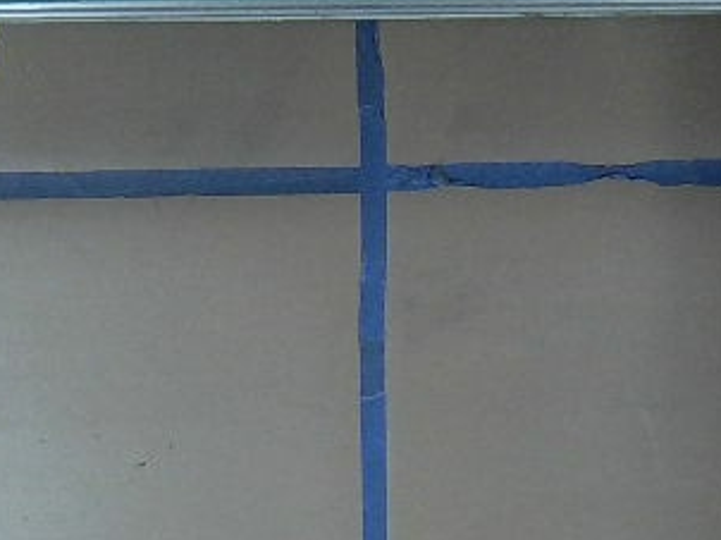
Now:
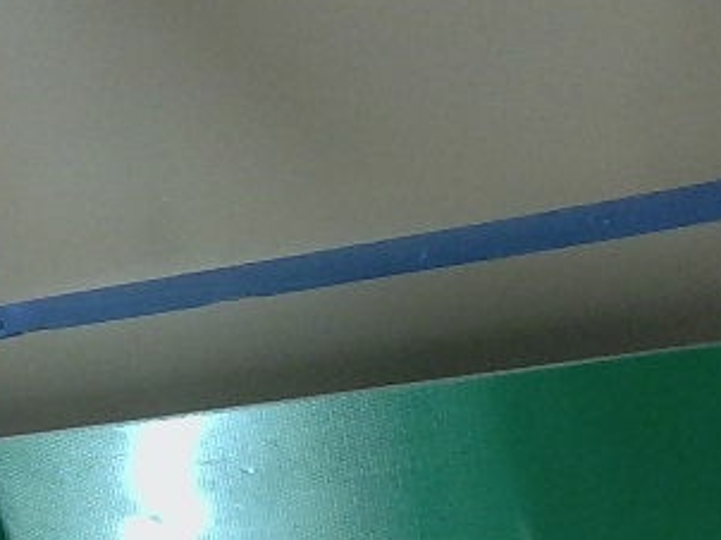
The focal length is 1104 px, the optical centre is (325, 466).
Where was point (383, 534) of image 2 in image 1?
out of view
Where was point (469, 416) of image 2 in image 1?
out of view
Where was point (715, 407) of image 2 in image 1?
out of view
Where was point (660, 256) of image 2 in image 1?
out of view
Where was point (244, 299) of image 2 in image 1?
out of view
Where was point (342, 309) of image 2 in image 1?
out of view
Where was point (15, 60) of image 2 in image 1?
out of view
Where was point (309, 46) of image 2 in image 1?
out of view
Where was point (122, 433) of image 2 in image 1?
out of view
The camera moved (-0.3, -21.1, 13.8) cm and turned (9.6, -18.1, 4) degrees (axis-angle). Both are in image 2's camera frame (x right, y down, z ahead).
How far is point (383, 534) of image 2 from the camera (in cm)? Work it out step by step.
In image 1: out of view, so can't triangulate
Depth ~ 23.9 cm
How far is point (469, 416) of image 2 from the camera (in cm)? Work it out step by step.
In image 1: out of view, so can't triangulate
Depth ~ 23.2 cm
